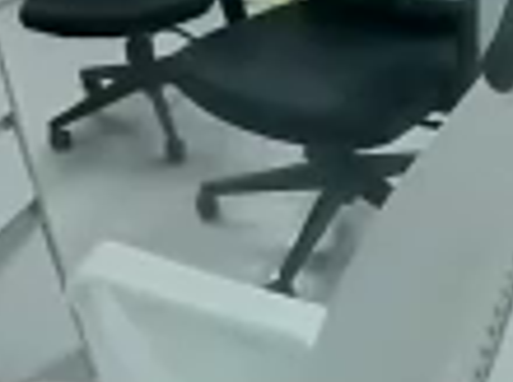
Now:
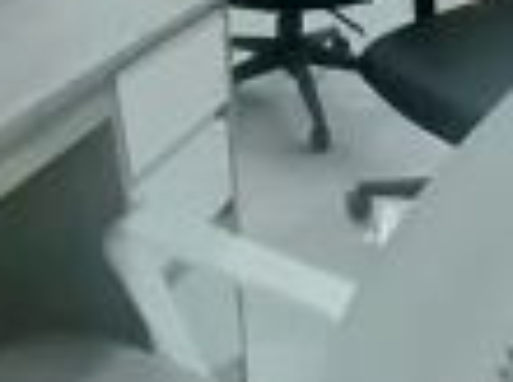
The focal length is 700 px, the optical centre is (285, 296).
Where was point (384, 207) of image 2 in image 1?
[236, 205]
